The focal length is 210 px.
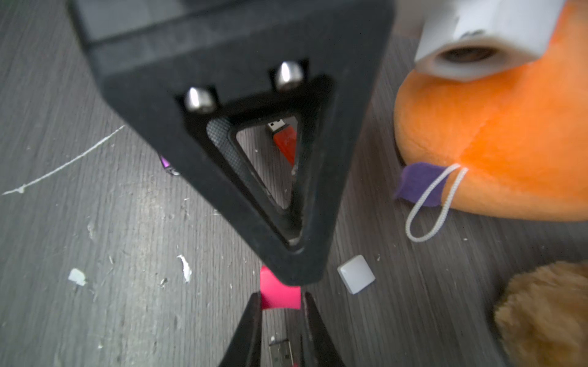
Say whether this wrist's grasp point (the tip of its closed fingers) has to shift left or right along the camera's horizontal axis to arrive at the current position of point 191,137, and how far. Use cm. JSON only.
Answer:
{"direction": "left", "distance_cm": 2.4}

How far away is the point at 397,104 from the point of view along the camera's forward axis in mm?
146

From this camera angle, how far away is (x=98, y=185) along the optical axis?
0.14 metres

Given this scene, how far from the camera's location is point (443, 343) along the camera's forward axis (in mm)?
126

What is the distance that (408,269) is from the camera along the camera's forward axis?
0.14 metres

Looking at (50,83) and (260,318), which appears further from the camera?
(50,83)

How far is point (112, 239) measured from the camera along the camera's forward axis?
0.423ft

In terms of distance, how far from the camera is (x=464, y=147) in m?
0.10

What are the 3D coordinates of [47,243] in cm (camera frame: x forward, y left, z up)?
(12.5, 14.4, -3.3)

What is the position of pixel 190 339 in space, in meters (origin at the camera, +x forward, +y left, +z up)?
(0.116, 0.052, -0.081)

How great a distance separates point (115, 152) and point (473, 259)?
26.4 cm

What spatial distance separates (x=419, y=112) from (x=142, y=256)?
0.606 feet

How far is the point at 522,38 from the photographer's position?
0.219 ft

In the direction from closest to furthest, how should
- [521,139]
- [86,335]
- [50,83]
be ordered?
[521,139] → [86,335] → [50,83]

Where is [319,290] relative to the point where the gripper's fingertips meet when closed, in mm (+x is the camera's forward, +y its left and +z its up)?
(35, -22, -11)

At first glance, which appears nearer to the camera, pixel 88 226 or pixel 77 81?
pixel 88 226

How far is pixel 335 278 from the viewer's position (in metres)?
0.13

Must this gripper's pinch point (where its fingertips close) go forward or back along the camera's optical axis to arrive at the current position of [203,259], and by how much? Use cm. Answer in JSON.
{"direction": "forward", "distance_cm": 3.4}

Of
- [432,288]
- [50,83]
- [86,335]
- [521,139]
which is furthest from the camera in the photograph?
[50,83]

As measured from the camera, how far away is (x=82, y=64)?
0.556ft

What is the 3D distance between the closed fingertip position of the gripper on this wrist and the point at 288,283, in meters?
0.03

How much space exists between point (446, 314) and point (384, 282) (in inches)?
1.68

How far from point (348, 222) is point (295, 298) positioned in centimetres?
7.3

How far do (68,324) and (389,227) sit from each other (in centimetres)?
20.3

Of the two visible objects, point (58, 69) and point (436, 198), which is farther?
point (58, 69)

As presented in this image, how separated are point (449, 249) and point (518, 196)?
6.5cm

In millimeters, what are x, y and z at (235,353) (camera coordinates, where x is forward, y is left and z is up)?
(66, 15, -51)
